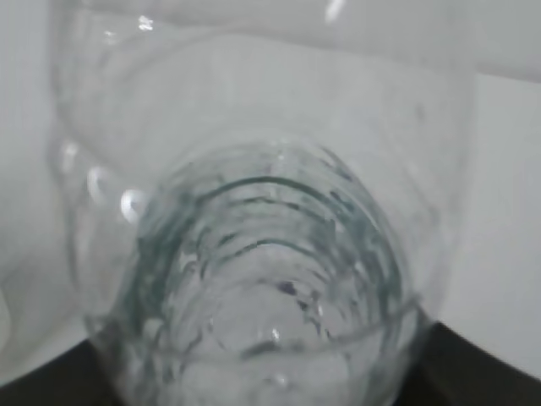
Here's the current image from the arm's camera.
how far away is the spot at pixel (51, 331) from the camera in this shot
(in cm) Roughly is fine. 24 cm
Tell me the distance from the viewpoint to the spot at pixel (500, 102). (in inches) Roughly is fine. 15 in
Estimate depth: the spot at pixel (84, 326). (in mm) 241 mm
